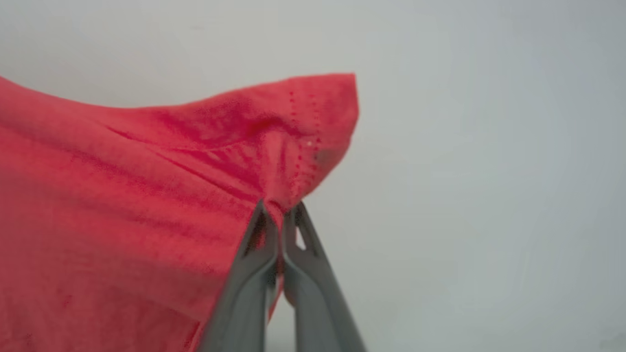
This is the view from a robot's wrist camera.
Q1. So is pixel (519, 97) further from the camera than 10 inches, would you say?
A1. Yes.

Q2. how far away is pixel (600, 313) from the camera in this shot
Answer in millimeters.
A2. 447 millimeters.

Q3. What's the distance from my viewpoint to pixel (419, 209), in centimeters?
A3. 39 centimeters.

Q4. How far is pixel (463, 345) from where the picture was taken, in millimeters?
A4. 479 millimeters.

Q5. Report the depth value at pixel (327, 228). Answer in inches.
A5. 16 inches.

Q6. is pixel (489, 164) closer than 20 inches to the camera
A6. Yes.

